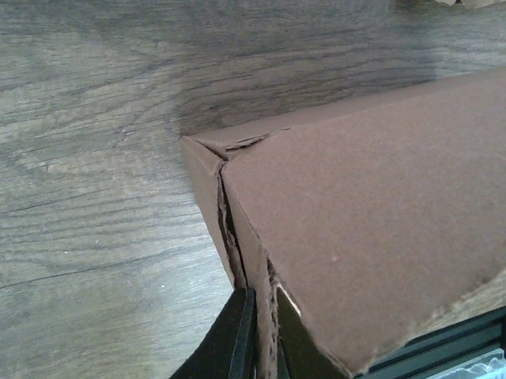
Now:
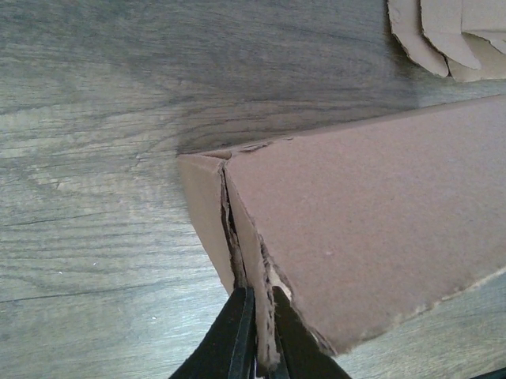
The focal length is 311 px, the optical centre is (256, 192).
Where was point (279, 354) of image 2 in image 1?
on the gripper
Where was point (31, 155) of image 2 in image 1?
[14, 141]
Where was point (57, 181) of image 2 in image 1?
[46, 164]
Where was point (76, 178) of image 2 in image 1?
[64, 158]
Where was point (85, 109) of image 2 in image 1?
[61, 85]
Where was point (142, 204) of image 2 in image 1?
[135, 179]
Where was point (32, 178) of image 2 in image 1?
[20, 164]
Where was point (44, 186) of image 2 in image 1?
[34, 171]
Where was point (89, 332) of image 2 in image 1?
[103, 303]
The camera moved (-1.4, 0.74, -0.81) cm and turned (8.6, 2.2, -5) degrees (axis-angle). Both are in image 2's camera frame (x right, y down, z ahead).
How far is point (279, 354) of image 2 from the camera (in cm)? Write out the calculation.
Same point in image 1: it moves with the camera, so can't triangulate
Estimated depth ≈ 5.8 cm
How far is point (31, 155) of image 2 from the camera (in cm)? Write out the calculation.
Same point in image 1: (14, 141)
Lens distortion: small
With the camera's turn undone = (14, 141) rotated by (-8.6, -2.2, 5) degrees = (2, 166)
Parallax in x = 2 − 31 = -29 px
Pixels from centre = 2 − 256 = -254 px
Depth = (focal length × move right − pixels from centre × move ahead) / parallax = (311 × (-1.4) − (-254) × (-0.81)) / (-29) = (-435.4 − 205.74) / (-29) = -641.14 / (-29) = 22.1 cm
